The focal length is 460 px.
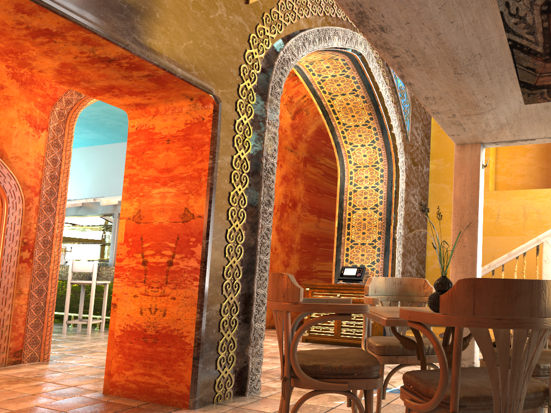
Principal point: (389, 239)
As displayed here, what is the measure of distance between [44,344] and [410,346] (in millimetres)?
5183

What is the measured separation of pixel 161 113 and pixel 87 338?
530cm

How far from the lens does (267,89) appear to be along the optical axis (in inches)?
186

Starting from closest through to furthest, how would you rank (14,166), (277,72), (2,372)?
(277,72)
(2,372)
(14,166)

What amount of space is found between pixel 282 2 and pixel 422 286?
3.45 m

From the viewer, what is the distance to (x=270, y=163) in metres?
4.66

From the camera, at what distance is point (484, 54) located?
2.76 metres

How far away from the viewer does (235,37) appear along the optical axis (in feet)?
14.1

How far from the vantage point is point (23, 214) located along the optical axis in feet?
18.0

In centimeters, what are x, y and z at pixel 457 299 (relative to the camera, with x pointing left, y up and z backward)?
(-31, -26, -198)

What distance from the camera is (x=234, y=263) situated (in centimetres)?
429

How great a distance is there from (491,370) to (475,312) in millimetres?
277

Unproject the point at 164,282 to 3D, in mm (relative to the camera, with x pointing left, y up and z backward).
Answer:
(1983, -390, -4125)

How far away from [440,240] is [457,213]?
5.50m

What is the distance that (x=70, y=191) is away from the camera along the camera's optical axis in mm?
12347

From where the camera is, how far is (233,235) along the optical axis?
4291 millimetres

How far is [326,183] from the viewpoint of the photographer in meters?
12.3

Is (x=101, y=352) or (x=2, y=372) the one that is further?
(x=101, y=352)

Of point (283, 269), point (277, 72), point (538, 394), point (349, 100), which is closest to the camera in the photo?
point (538, 394)

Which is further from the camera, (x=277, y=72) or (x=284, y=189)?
(x=284, y=189)

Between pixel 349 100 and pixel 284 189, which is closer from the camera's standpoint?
pixel 349 100

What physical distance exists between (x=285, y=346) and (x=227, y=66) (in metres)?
2.88

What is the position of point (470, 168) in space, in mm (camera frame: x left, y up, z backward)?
(-789, 679, -4366)
